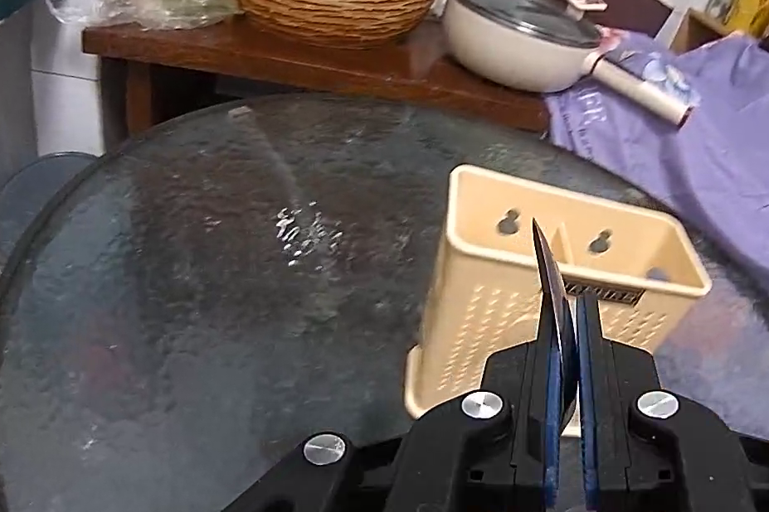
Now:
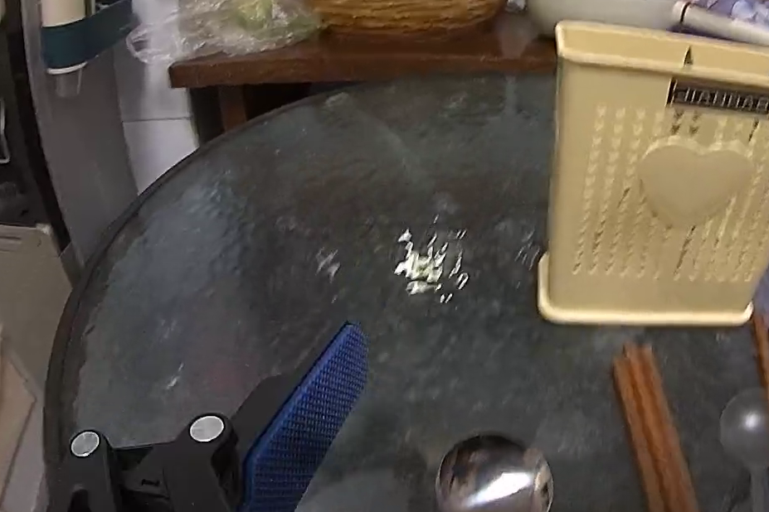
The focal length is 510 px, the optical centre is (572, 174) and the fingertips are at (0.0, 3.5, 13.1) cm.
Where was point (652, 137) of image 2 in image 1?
[522, 311]
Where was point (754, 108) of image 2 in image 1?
[621, 299]
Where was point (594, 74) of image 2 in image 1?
[476, 262]
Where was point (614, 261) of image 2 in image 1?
[475, 384]
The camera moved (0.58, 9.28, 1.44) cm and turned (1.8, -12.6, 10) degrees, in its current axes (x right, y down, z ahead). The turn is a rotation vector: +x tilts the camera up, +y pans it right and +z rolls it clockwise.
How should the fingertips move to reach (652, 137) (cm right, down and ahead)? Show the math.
Same point in image 1: (522, 311)
Lens distortion: small
Corrected for the turn = (522, 311) rotated by (-1.8, 12.6, -10) degrees = (661, 326)
Shift in y = 326 − 137 = 189 px
Pixels from centre = 326 − 174 = 152 px
Depth = (focal length × move down − pixels from centre × move ahead) / shift = (510 × 9.28 − 152 × 1.44) / 189 = (4732.8 − 218.88) / 189 = 4513.92 / 189 = 23.9 cm
Right of the camera = (x − centre x) × depth / focal length = (652 − 572) × 23.9 / 510 = 3.7 cm
Down from the camera = (y − centre y) × depth / focal length = (137 − 174) × 23.9 / 510 = -1.7 cm
From the fingertips = (right, down, depth) − fingertips = (3.7, -1.7, 23.9) − (0.0, 3.5, 13.1) = (3.7, -5.2, 10.8) cm
Would closing now pinch that exact spot? no
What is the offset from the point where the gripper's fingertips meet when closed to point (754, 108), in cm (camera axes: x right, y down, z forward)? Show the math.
Same point in image 1: (621, 299)
Lens distortion: small
Corrected for the turn = (621, 299) rotated by (-1.8, 12.6, -10) degrees = (763, 302)
Shift in y = 302 − 108 = 194 px
Pixels from centre = 302 − 174 = 128 px
Depth = (focal length × move down − pixels from centre × move ahead) / shift = (510 × 9.28 − 128 × 1.44) / 194 = (4732.8 − 184.32) / 194 = 4548.48 / 194 = 23.4 cm
Right of the camera ≈ 8.8 cm
Down from the camera ≈ -3.2 cm
From the fingertips = (right, down, depth) − fingertips = (8.8, -3.2, 23.4) − (0.0, 3.5, 13.1) = (8.8, -6.7, 10.3) cm
Would closing now pinch that exact spot? no
